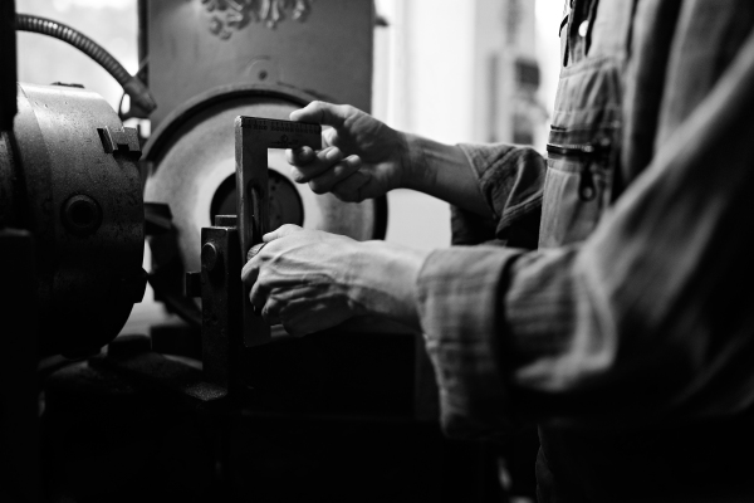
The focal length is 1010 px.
If you stretched a string from the rolled up cuff at 468,337 straight to the surface at 685,298, how long would it be? (in centimeters) Round it. Write numbers in words.
Answer: Seventeen centimetres.
If you stretched a string from the surface at 218,267 straight to the surface at 689,203, how long would it be? (in centimeters) Round it. Write numbers in words.
Answer: Forty-eight centimetres.
How much distance separates the camera from the rolled up cuff at 468,337? (in centimeters) Round it. Write numbers in words.
Answer: Seventy-nine centimetres.
